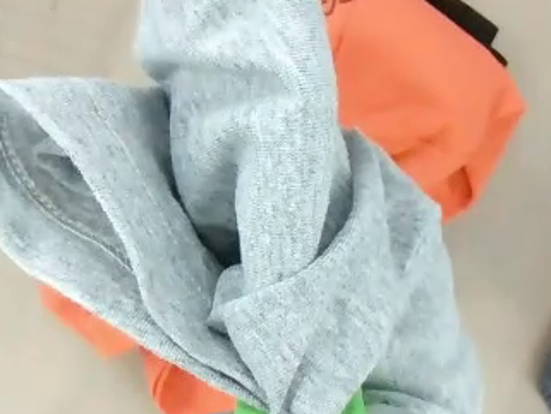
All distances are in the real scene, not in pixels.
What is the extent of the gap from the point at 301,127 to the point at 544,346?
0.431 meters

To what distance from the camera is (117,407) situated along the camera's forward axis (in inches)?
19.62

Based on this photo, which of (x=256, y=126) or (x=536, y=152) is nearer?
(x=256, y=126)

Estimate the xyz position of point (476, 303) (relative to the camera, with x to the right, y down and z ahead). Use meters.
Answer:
(0.156, 0.075, 0.466)

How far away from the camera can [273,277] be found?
0.398 ft

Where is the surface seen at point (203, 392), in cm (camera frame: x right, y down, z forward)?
(-5.6, 14.0, 45.8)

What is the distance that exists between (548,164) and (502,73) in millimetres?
112

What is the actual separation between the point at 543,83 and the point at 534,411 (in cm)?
27.3

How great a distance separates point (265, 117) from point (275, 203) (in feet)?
0.055

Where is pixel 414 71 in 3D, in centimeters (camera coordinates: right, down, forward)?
(8.1, -8.0, 35.6)

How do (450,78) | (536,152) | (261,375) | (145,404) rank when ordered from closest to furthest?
(261,375), (450,78), (536,152), (145,404)

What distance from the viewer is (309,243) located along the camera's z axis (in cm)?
12.1

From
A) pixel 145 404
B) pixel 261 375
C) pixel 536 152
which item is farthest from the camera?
pixel 145 404

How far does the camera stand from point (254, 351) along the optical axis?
118mm

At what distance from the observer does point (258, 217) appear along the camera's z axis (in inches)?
4.78

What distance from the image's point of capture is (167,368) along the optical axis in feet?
1.464

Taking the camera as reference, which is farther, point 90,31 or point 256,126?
point 90,31

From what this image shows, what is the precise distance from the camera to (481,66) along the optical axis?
0.362m

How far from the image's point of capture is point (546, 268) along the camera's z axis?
18.05 inches

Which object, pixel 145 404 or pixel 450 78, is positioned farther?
pixel 145 404

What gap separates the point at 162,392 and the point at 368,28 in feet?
0.979

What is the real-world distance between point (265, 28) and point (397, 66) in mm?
253

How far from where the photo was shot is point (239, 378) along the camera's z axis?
12.5cm
